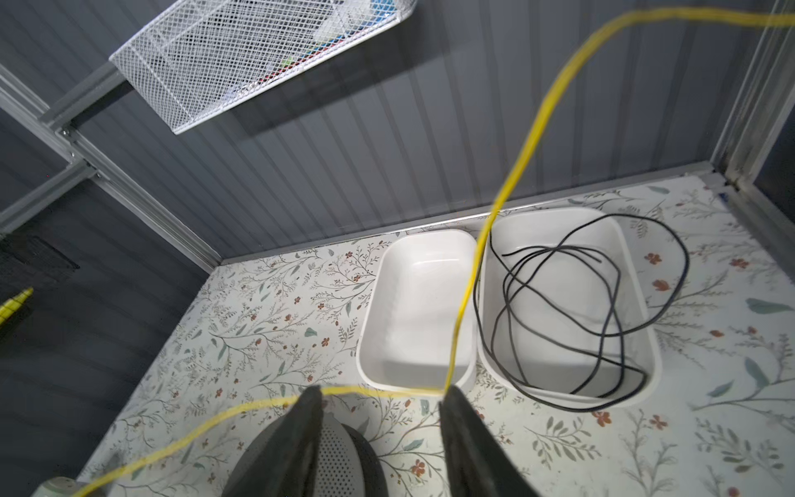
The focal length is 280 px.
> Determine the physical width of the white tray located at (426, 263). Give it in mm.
134 mm
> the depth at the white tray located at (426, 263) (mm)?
513 mm
